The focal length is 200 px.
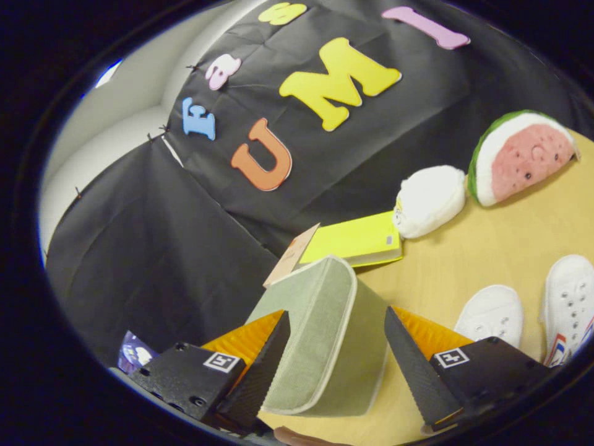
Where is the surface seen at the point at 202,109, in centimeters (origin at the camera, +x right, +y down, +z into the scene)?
(-53.3, -65.5, 77.3)

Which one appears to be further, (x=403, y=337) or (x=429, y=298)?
(x=429, y=298)

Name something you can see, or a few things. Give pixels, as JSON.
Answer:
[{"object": "tan wooden worktop", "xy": [510, 248]}]

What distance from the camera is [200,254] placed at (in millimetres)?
976

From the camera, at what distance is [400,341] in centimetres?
8.8

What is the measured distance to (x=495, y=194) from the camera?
0.208 m

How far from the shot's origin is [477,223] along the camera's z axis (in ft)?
0.848

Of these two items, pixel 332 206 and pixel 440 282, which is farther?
pixel 332 206

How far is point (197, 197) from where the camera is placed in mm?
1065

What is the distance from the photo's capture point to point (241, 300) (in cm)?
97.1

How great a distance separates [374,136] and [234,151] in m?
0.618

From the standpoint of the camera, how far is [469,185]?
272 mm

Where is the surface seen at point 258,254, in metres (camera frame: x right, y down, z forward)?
(-0.218, 0.197, 1.098)

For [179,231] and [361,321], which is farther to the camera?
[179,231]

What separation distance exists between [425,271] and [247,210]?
88.0 cm

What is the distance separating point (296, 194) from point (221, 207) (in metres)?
0.528

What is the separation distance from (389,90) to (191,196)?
1119 mm

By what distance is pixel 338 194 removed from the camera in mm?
729
